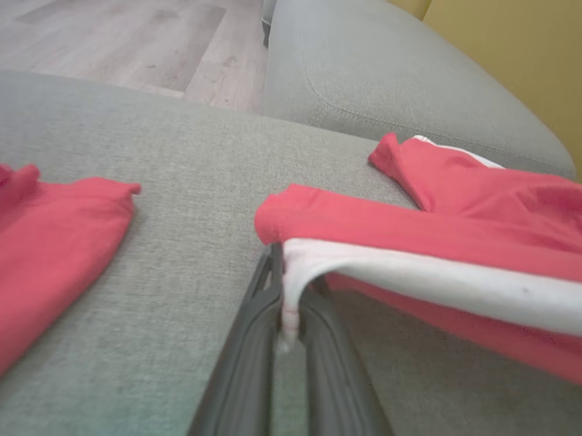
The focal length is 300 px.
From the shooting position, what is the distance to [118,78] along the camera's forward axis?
3.152ft

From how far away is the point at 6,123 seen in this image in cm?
18.4

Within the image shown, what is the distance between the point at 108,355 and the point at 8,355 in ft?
0.096

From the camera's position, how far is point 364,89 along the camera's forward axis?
0.449 meters

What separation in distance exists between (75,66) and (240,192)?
1.133 meters

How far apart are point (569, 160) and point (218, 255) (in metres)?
0.683

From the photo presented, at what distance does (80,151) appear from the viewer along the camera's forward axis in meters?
0.177

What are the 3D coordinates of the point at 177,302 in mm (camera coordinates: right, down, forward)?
(-48, 36, 122)

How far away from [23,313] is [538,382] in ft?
0.712

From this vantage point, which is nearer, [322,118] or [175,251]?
[175,251]

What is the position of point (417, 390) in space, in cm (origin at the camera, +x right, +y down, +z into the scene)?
(5.3, 7.2, 11.9)

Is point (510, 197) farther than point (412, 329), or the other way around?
point (510, 197)

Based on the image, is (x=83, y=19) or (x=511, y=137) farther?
(x=83, y=19)

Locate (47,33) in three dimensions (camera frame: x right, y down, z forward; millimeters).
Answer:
(-902, -687, 1066)

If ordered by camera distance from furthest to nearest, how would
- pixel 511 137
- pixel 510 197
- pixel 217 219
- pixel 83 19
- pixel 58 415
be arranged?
1. pixel 83 19
2. pixel 511 137
3. pixel 510 197
4. pixel 217 219
5. pixel 58 415

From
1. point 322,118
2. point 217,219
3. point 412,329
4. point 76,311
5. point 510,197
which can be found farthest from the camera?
point 322,118

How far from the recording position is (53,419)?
0.283 ft

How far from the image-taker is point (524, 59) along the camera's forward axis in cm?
74.2

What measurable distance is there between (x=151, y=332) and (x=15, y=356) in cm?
4.3

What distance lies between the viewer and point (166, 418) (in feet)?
0.308

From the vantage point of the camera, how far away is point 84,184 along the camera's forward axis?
138mm

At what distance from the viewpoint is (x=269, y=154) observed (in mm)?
220

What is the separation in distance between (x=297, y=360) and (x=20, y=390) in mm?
96
